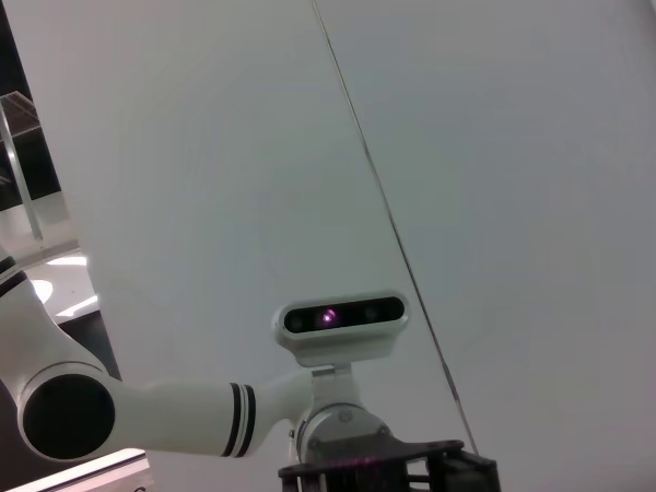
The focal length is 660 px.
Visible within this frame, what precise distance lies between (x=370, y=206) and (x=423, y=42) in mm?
215

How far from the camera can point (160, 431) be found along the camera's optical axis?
1.678ft

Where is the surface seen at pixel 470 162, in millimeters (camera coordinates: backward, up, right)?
(-823, 104, 177)

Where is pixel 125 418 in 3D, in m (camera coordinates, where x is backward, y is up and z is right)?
(-0.494, -0.128, -0.150)

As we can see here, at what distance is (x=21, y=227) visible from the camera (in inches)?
125.33

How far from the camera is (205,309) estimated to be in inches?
32.37

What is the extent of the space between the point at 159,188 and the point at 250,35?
0.735 feet

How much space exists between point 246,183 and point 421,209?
0.725ft

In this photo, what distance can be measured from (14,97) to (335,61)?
256.6cm

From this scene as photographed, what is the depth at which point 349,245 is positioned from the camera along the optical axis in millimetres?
822

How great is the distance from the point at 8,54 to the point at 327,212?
2631 mm

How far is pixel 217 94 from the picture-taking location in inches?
32.84

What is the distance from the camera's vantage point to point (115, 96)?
2.758 feet

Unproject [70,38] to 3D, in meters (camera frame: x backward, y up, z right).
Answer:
(-0.847, 0.263, -0.326)

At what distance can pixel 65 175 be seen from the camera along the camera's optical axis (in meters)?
0.841

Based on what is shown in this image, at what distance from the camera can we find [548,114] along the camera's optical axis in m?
0.823

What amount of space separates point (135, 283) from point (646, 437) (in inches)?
25.62

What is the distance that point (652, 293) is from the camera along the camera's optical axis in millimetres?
811
